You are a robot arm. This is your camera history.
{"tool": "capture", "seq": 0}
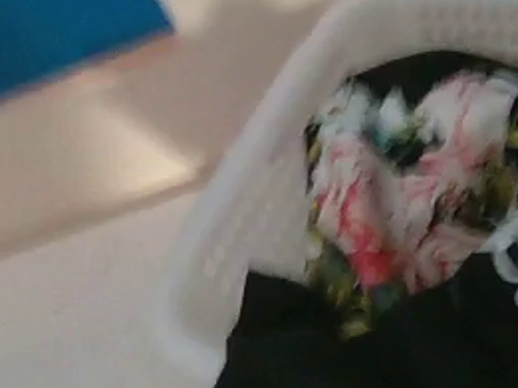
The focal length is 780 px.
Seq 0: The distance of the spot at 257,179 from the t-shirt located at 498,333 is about 14.4 centimeters.
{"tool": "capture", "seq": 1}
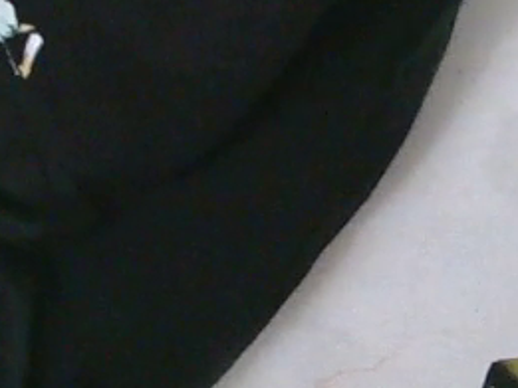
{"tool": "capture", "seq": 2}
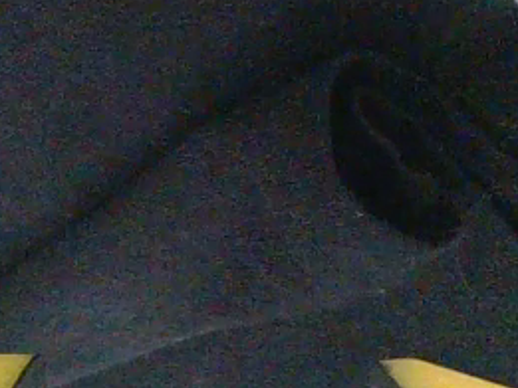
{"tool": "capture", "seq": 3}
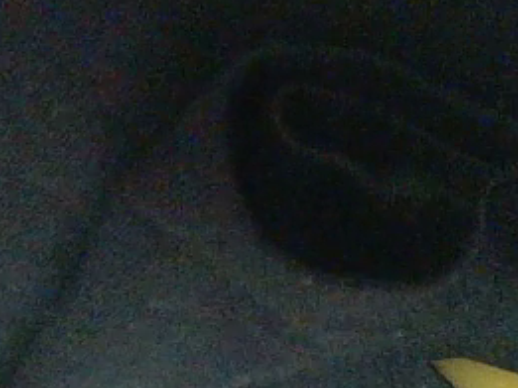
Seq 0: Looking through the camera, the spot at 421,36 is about 46.8 centimeters away.
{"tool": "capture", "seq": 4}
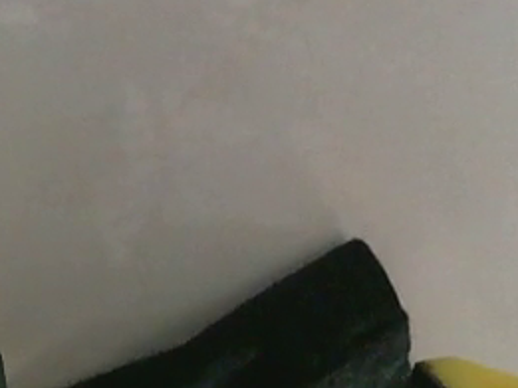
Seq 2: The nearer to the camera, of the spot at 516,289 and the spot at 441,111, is the spot at 441,111.
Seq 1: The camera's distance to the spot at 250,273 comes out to 27.2 centimeters.
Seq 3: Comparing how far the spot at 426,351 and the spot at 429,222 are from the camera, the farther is the spot at 426,351.
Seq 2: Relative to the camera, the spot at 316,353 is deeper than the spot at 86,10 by 4.0 centimeters.
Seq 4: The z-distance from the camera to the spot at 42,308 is 10.7 centimeters.
